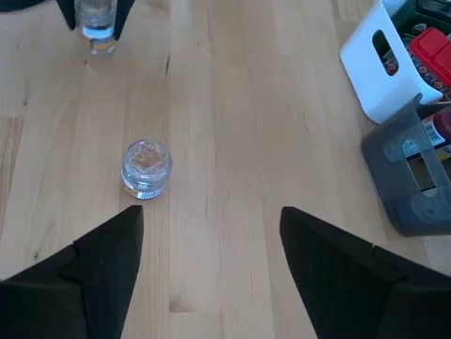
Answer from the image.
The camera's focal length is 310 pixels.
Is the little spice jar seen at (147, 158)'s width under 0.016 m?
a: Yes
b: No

b

